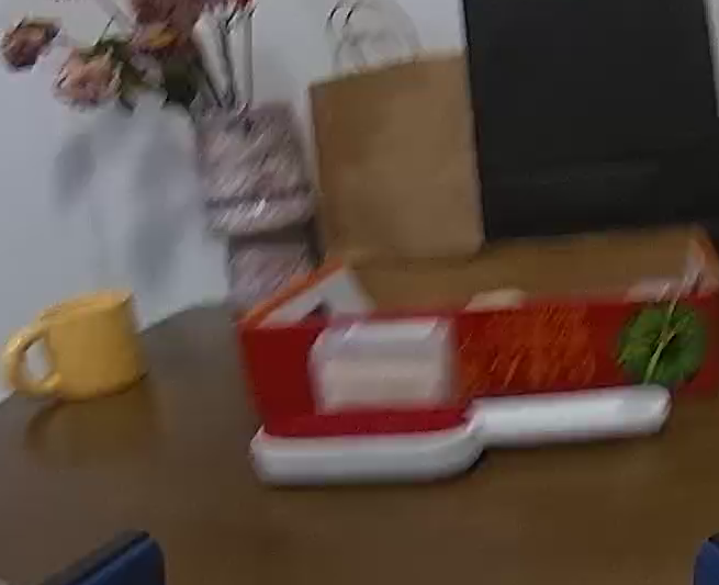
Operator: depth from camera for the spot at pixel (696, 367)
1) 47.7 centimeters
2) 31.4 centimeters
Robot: 1
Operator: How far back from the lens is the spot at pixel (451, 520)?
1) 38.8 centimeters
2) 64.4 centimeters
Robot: 1
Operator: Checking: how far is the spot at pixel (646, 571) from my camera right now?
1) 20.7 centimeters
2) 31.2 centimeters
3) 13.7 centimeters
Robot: 2
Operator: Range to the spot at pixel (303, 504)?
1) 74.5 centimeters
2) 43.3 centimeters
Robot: 2
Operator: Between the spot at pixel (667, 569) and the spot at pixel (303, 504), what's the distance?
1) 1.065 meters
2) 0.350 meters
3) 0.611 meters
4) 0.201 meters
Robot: 4
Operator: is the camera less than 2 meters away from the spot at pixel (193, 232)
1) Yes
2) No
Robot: 1
